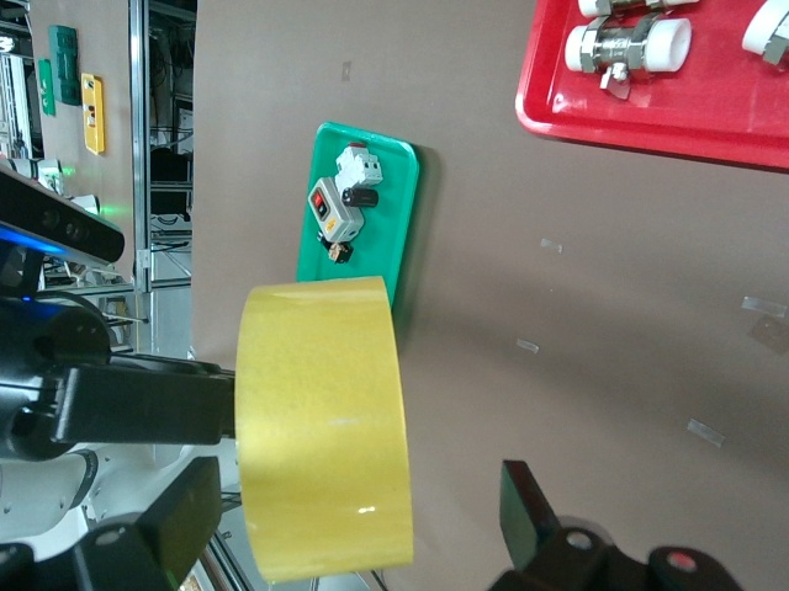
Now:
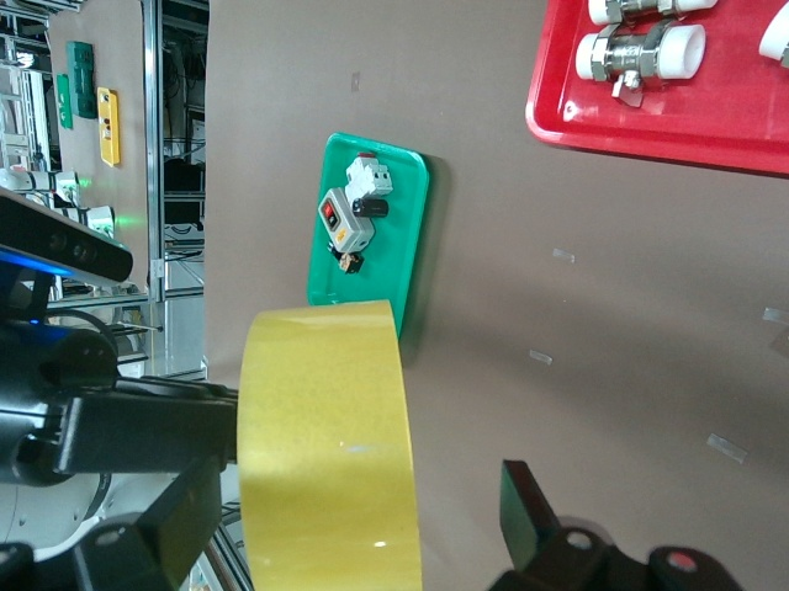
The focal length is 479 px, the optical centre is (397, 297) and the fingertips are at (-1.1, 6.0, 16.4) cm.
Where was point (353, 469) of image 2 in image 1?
[347, 432]
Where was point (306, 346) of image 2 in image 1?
[302, 317]
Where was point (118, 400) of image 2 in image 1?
[115, 372]
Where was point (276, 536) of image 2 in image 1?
[270, 502]
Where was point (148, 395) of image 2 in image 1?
[143, 370]
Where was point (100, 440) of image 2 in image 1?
[96, 410]
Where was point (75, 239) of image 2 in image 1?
[68, 217]
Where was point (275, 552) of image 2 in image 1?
[268, 518]
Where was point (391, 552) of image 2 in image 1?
[382, 516]
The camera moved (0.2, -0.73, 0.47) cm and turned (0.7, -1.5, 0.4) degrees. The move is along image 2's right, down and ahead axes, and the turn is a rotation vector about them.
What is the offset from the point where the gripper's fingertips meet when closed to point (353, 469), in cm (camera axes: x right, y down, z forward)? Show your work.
In image 1: (347, 432)
Lens distortion: small
With the camera's turn undone = (347, 432) rotated by (-0.7, 1.5, -0.4) degrees = (360, 438)
Shift in y = 438 - 469 = -31 px
Pixels from centre = 438 - 297 = 141 px
Depth = (focal length * move down - pixels from centre * move ahead) / shift = (479 * (-0.73) - 141 * 0.47) / (-31) = (-349.67 - 66.27) / (-31) = -415.94 / (-31) = 13.4 cm
Right of the camera = (x - centre x) * depth / focal length = (353 - 397) * 13.4 / 479 = -1.2 cm
Down from the camera = (y - centre y) * depth / focal length = (469 - 297) * 13.4 / 479 = 4.8 cm
Offset = (right, down, depth) - fingertips = (-1.2, 4.8, 13.4) - (-1.1, 6.0, 16.4) = (-0.1, -1.2, -3.0) cm
If I closed now, would that point be between the fingertips? maybe
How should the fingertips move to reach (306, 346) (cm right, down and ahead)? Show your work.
In image 1: (302, 317)
Lens distortion: small
With the camera's turn undone = (302, 317) rotated by (-0.7, 1.5, -0.4) degrees = (315, 323)
Shift in y = 323 - 346 = -23 px
Pixels from centre = 323 - 297 = 26 px
Depth = (focal length * move down - pixels from centre * move ahead) / shift = (479 * (-0.73) - 26 * 0.47) / (-23) = (-349.67 - 12.22) / (-23) = -361.89 / (-23) = 15.7 cm
Right of the camera = (x - centre x) * depth / focal length = (306 - 397) * 15.7 / 479 = -3.0 cm
Down from the camera = (y - centre y) * depth / focal length = (346 - 297) * 15.7 / 479 = 1.6 cm
Offset = (right, down, depth) - fingertips = (-3.0, 1.6, 15.7) - (-1.1, 6.0, 16.4) = (-1.9, -4.4, -0.7) cm
If I closed now, would that point be between the fingertips? no
